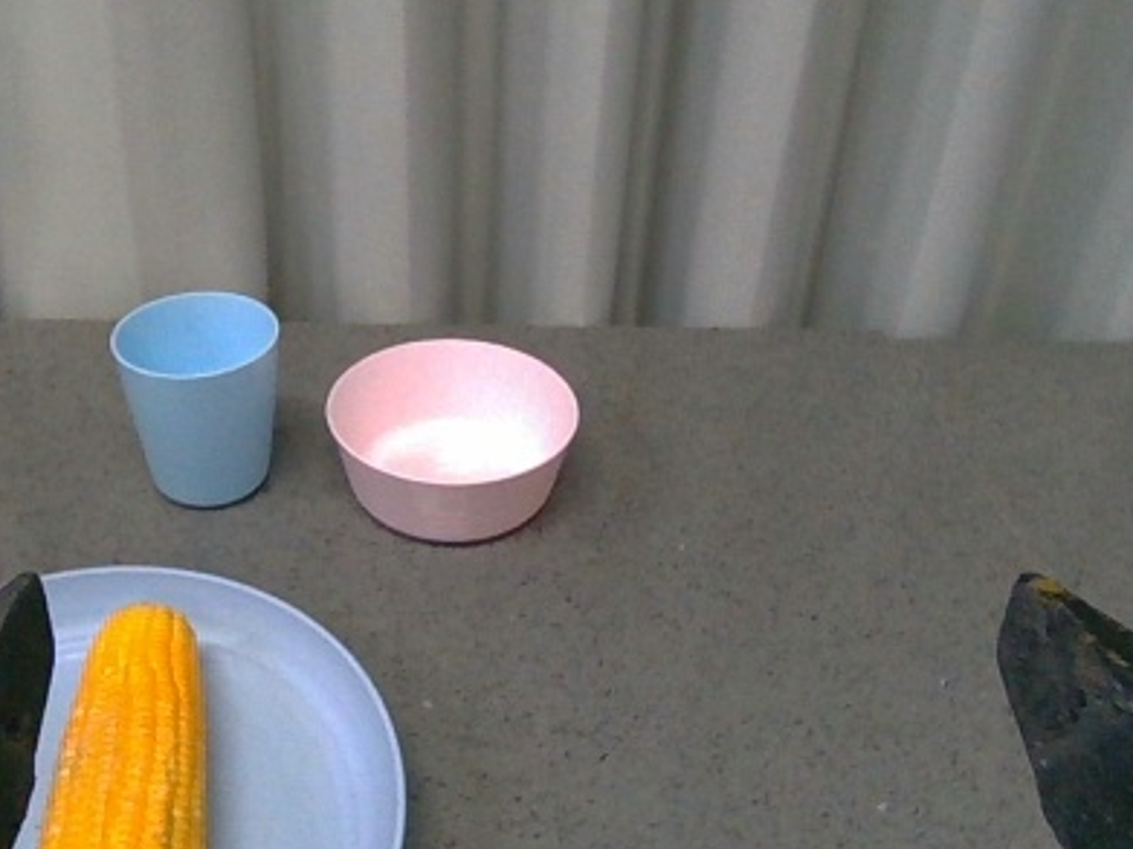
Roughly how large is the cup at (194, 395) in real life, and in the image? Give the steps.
Real size ≈ 10.4 cm
Edges: (194, 294), (194, 505)
Size in the image = 505 - 294 = 211 px
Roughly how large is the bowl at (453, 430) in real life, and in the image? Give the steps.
Real size ≈ 11.1 cm
Edges: (337, 440), (569, 440)
Size in the image = 569 - 337 = 232 px
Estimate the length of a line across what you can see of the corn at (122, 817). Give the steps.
Real size ≈ 4.8 cm
Edges: (48, 811), (204, 824)
Size in the image = √((204 - 48)² + (824 - 811)²) = 157 px
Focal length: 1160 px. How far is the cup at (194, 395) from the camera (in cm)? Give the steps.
Distance = focal length × real size / size in the image = 1160 × 10.4 / 211 = 57.2 cm
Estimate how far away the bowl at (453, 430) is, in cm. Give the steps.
Distance = focal length × real size / size in the image = 1160 × 11.1 / 232 = 55.5 cm
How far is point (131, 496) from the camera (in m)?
0.56
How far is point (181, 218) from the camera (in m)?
0.68
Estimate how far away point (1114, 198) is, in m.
0.67
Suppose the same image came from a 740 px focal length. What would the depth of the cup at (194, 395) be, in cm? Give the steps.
Distance = focal length × real size / size in the image = 740 × 10.4 / 211 = 36.5 cm
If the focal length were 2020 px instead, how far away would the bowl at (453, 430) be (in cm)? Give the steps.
Distance = focal length × real size / size in the image = 2020 × 11.1 / 232 = 96.6 cm
